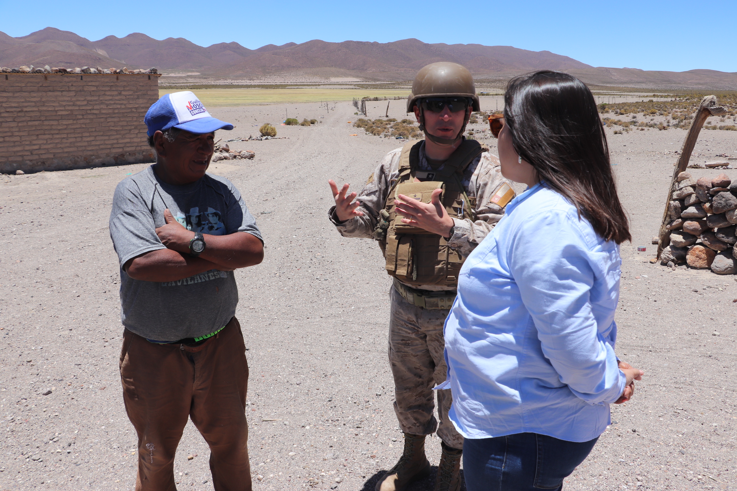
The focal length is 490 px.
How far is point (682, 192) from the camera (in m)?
6.48
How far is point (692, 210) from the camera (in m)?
6.38
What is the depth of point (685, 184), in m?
6.68
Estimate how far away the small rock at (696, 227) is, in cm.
644.5
